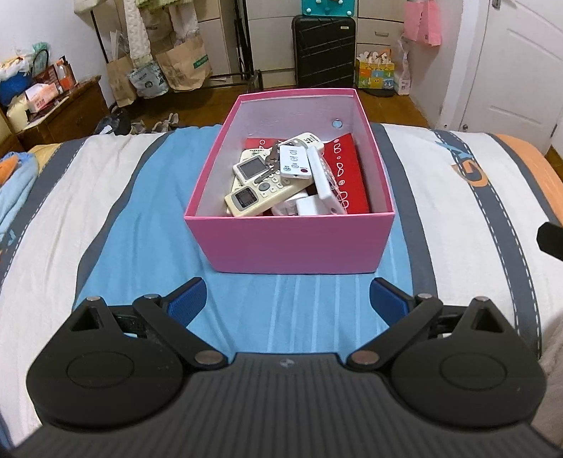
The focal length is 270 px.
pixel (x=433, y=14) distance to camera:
85.2 centimetres.
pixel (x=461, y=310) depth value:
8.5 centimetres.
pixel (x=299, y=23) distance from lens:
111.3 centimetres.
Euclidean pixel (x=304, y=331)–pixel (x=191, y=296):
19.2 centimetres.
